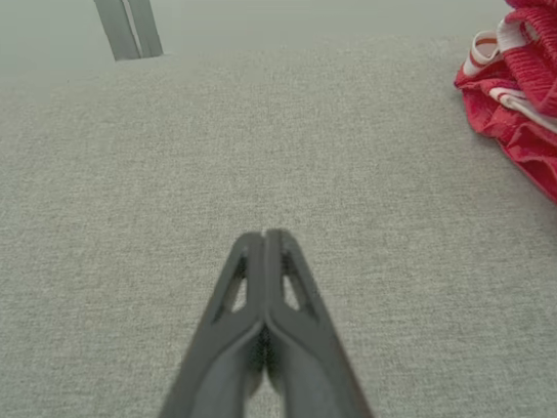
Question: In terms of distance to the camera, which is greater: point 385,60 or point 106,278?
A: point 385,60
B: point 106,278
Answer: A

Question: In terms of distance to the camera, which is greater: point 179,238 or point 95,133?
A: point 95,133
B: point 179,238
Answer: A

Question: In terms of distance to the camera, which is greater: point 322,72 or point 82,401?
A: point 82,401
B: point 322,72
Answer: B

Question: For this image, determine the depth of point 520,148.
A: 91.5 cm
B: 26.4 cm
C: 14.2 cm
D: 49.1 cm
Answer: B

Question: what's the real distance point 106,278 to point 385,60
A: 14.0 cm
B: 25.6 cm
Answer: B

